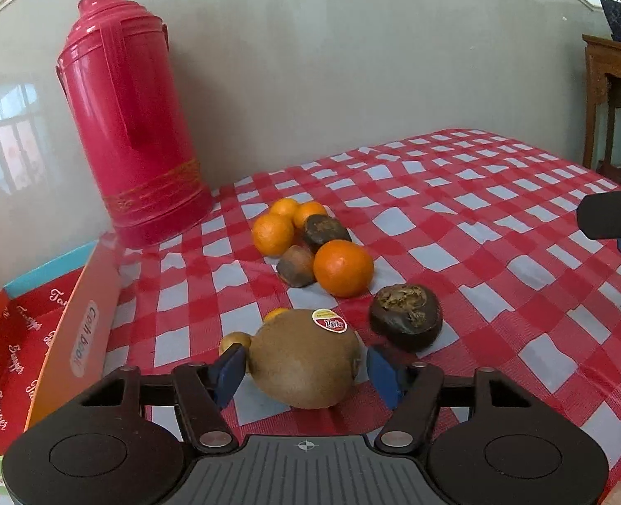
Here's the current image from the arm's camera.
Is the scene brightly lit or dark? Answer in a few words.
Brightly lit
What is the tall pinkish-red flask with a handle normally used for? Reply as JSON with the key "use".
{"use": "keeping drinks or water hot"}
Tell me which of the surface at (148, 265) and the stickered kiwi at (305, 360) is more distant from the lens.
The surface at (148, 265)
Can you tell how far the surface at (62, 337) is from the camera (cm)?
~14.5 centimeters
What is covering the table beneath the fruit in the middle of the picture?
It is a checked tablecloth.
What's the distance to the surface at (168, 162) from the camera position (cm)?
~32.6 centimeters
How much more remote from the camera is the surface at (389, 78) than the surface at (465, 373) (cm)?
~34.9 centimeters
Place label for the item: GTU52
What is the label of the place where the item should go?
The item should go to the place labelled GTU52.
